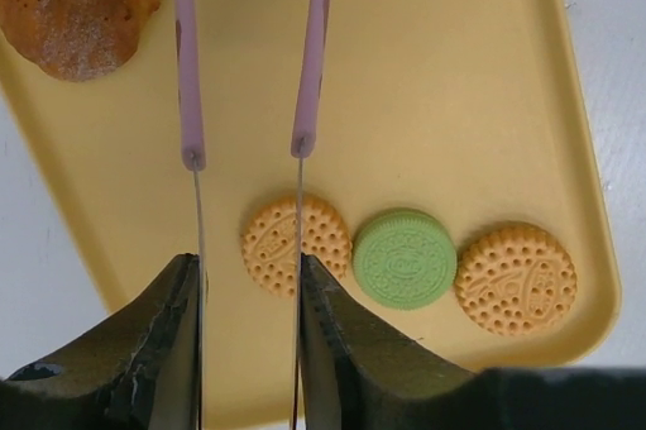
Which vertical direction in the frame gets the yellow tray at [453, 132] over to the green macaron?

down

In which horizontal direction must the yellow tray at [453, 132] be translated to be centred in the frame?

left

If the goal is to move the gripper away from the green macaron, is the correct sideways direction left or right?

left

